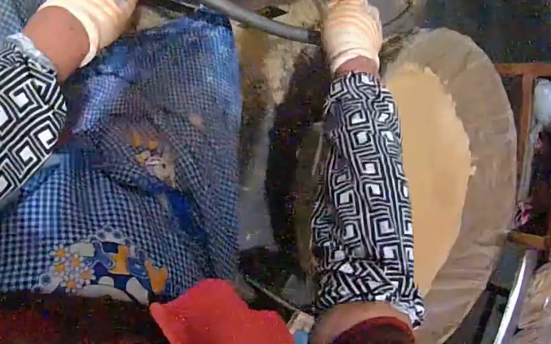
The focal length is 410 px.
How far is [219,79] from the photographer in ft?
1.760

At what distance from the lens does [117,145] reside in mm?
436

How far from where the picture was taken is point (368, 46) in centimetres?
45.4

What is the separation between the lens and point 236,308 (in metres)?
0.268

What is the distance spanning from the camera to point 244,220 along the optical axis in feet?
3.512

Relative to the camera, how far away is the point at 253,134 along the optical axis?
3.537 ft

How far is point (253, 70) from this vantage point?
1080 mm

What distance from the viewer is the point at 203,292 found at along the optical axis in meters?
0.264

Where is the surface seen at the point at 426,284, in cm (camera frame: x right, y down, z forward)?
(45.4, 31.5, 110.8)

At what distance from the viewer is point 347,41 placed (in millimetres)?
446
